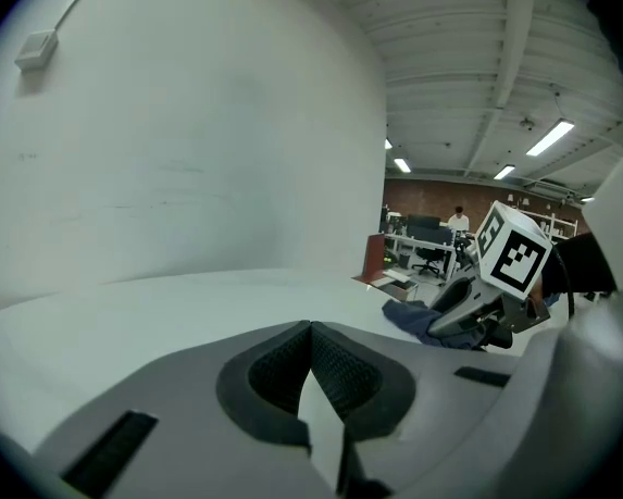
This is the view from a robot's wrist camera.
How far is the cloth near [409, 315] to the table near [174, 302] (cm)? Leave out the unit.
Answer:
41.2
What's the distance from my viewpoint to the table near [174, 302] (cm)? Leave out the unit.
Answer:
24.9
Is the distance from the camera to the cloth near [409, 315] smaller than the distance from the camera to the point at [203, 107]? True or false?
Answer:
True.
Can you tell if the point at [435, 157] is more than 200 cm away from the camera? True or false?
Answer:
True.
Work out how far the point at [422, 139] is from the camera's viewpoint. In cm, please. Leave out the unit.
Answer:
252.6
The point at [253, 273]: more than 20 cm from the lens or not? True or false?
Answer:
True.
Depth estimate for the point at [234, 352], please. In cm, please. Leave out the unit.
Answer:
6.8
